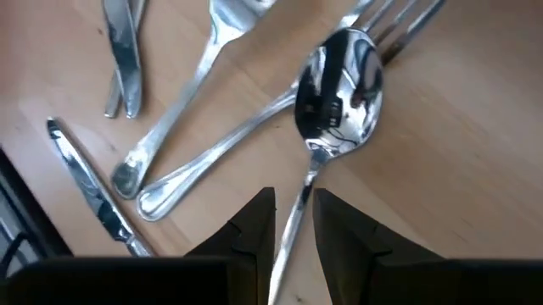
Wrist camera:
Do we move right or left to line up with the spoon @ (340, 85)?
right
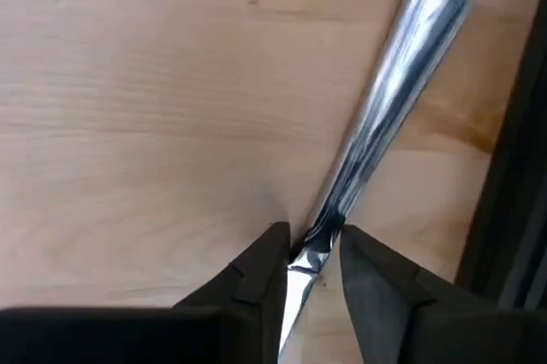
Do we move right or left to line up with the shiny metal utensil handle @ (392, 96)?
right
